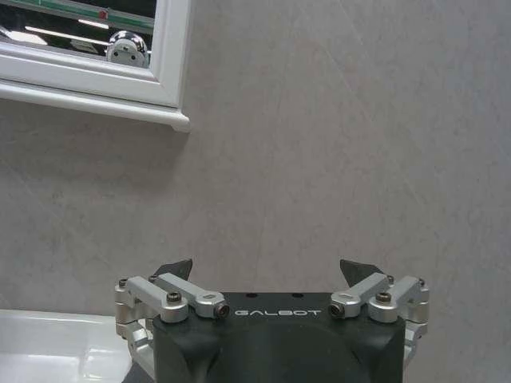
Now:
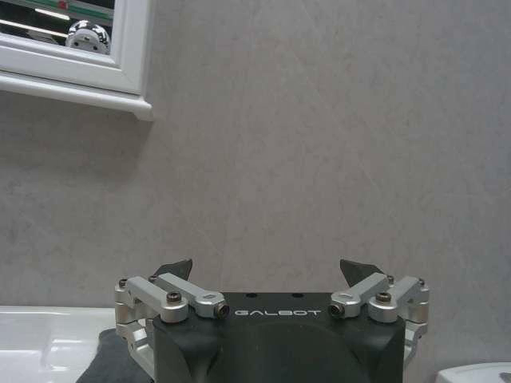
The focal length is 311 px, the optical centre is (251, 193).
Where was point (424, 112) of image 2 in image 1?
[474, 120]
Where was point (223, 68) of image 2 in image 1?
[260, 77]
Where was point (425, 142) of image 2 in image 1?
[475, 152]
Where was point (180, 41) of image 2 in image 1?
[218, 51]
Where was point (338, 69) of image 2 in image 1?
[380, 76]
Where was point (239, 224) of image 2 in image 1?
[274, 237]
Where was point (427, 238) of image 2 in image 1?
[475, 255]
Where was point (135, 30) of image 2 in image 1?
[174, 43]
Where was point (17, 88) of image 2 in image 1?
[61, 103]
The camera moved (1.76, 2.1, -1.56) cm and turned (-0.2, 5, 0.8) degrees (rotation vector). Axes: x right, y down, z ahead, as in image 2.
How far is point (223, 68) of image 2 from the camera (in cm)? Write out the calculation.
Match in image 1: (260, 77)
Lens distortion: small
Without the rotation = (260, 77) rotated by (0.2, -5, -0.8) degrees = (231, 76)
Disparity in x = 231 - 223 = 8 px, too small to triangulate
Estimated depth ~ 59.4 cm
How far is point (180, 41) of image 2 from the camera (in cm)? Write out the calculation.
Match in image 1: (218, 51)
Lens distortion: small
Without the rotation = (218, 51) rotated by (0.2, -5, -0.8) degrees = (188, 48)
Disparity in x = 188 - 180 = 8 px, too small to triangulate
Estimated depth ~ 57.1 cm
